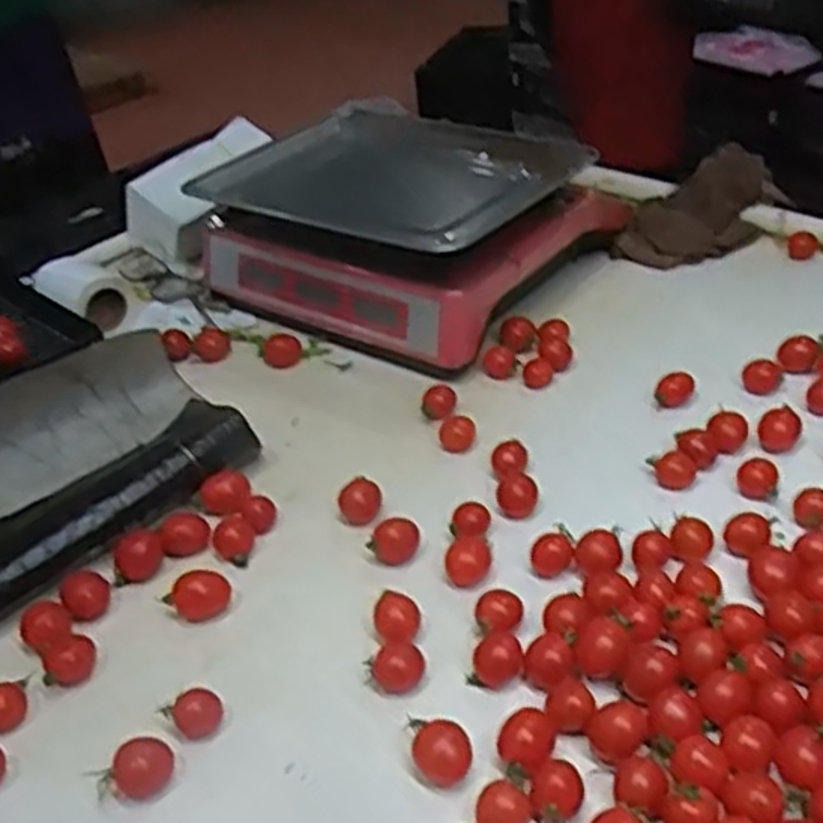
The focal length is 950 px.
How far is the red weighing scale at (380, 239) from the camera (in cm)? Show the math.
Edges: (198, 177), (588, 245)
Actual size ≈ 38.0 cm
Size in the image = sqrt((588 - 198)^2 + (245 - 177)^2) = 396 px
Depth = focal length * actual size / size in the image = 950 * 38.0 / 396 = 91.2 cm
